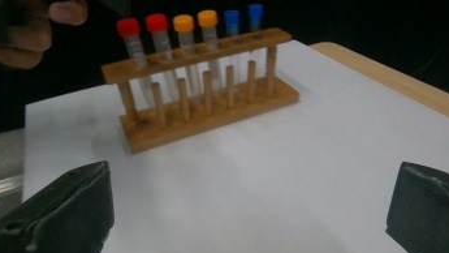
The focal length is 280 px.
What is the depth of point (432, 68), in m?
1.280
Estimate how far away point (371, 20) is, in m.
1.317
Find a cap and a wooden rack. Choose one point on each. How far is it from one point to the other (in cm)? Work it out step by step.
Cap: pixel (156, 21), depth ≈ 31.0 cm
Wooden rack: pixel (159, 125), depth ≈ 34.3 cm
Difference across the image ≈ 11.1 cm
Depth difference = 34.3 − 31.0 = 3.3 cm
Distance = √(difference across the image² + depth difference²) = √(11.1² + 3.3²) = 11.6 cm
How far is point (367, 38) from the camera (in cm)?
136.8
